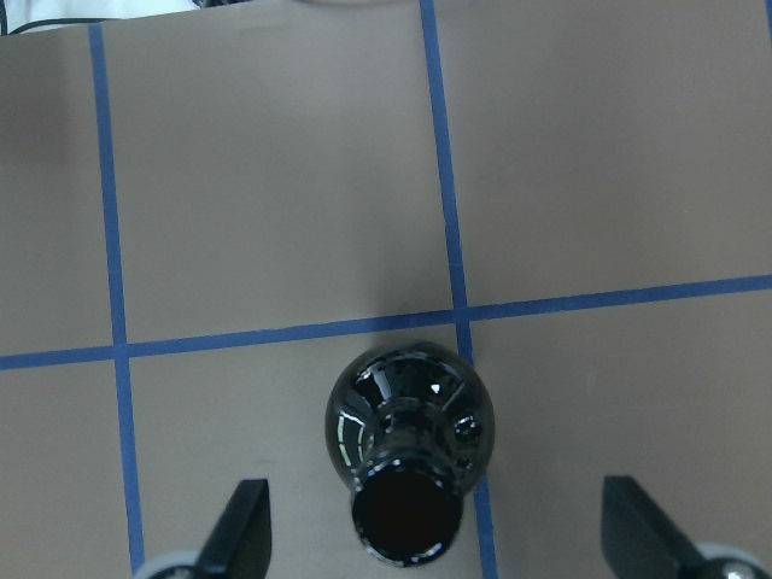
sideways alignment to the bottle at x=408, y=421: Left by 0.6 cm.
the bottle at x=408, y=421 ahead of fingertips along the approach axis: 2.3 cm.
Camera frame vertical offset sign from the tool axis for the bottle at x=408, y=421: Up.
